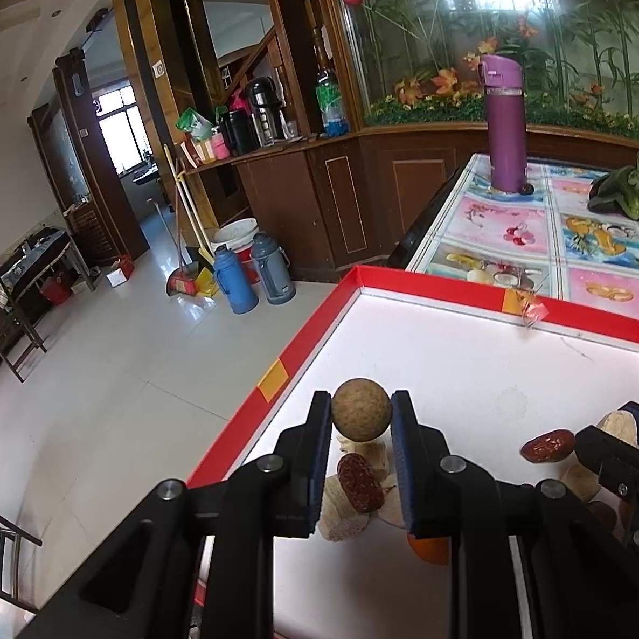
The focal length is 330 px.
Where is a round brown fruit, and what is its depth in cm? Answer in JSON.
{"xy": [361, 409], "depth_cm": 10.7}
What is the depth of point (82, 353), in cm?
170.8
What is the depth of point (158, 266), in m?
2.491
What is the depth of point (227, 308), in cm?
172.7
